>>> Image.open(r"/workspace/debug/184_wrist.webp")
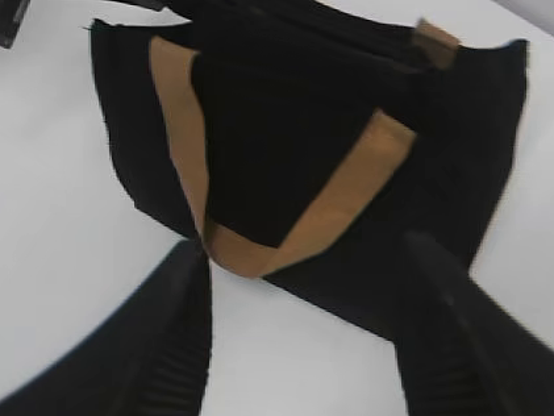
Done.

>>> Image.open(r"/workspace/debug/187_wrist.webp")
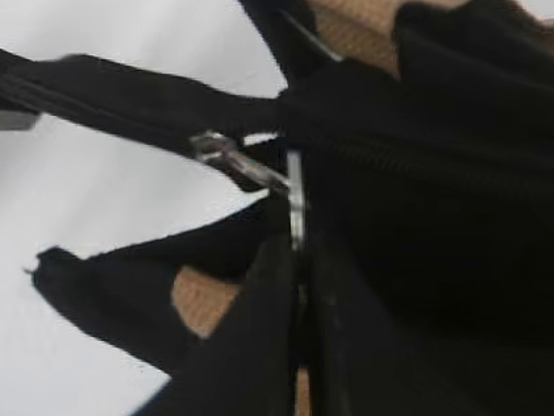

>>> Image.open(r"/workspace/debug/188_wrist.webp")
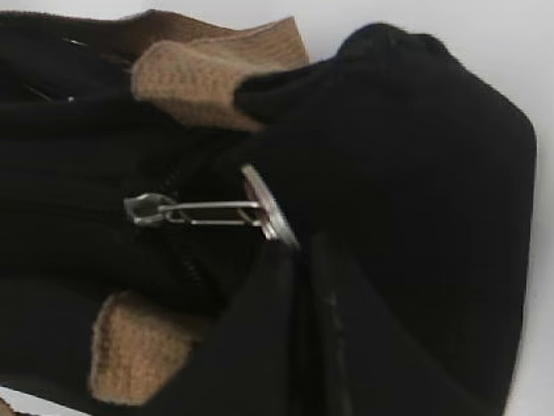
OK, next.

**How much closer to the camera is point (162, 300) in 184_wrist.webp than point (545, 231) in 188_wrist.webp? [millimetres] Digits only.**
181

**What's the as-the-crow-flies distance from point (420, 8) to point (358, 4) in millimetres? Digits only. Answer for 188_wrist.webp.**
32

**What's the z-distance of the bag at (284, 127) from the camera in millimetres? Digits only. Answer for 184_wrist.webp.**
351

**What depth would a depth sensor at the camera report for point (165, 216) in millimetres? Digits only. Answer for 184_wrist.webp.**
480

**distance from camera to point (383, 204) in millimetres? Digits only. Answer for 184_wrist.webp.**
351

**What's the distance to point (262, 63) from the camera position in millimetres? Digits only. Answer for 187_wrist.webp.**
361

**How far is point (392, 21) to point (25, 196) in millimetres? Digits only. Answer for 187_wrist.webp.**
319

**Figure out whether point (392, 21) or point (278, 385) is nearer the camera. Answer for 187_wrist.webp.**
point (278, 385)

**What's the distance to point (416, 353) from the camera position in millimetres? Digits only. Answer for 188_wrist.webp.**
83

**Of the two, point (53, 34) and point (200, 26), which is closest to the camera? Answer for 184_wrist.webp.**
point (200, 26)

